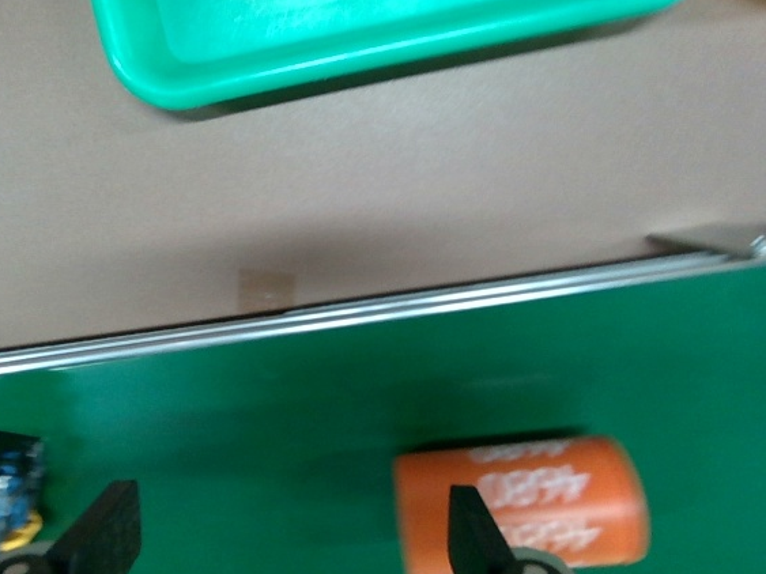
**Tell me the distance between the camera and the green tray at (189, 41).**
about 239 mm

**Should the end effector go left or right so it's aligned with the green tray at (189, 41)?**
left

**Up or down from the gripper's aim in the wrist cam: how far to the green tray at (189, 41)?**
up: 171 mm

